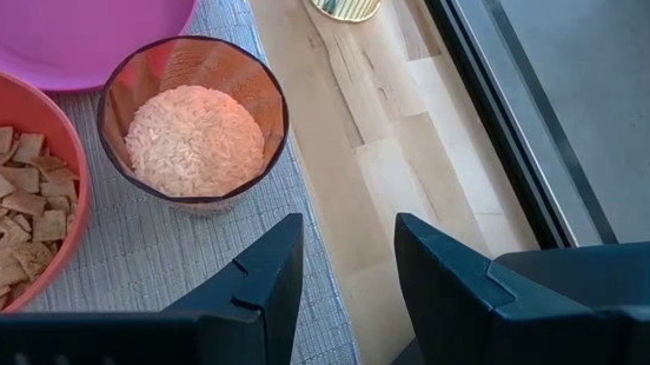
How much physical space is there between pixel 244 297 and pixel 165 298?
0.779ft

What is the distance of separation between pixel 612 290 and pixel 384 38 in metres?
0.28

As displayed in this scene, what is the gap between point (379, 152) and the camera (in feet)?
1.11

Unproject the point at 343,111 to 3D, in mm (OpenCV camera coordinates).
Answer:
(16, -64, 341)

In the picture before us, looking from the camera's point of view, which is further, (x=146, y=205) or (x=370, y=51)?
(x=370, y=51)

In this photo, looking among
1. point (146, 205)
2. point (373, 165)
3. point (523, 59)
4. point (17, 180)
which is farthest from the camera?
point (523, 59)

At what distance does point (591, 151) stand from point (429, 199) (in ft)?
5.24

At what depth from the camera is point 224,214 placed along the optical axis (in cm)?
29.0

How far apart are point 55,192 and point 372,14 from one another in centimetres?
31.0

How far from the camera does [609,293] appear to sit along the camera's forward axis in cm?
19.7

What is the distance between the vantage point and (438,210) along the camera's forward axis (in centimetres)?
33.9

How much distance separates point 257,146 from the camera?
22.8 cm

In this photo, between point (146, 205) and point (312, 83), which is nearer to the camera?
point (146, 205)

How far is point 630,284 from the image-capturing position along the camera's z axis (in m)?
0.19

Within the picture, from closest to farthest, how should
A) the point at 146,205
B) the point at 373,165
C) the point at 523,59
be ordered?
the point at 146,205
the point at 373,165
the point at 523,59

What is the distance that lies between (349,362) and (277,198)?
133 mm

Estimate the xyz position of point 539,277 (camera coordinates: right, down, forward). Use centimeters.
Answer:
(14.2, 6.3, 25.4)

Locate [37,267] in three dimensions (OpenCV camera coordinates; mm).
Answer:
(-172, 51, 225)

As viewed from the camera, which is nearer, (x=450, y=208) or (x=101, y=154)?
(x=101, y=154)

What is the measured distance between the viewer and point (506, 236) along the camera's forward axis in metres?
0.35

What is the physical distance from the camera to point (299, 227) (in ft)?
0.31

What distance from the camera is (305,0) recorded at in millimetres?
364

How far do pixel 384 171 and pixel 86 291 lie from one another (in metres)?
0.24
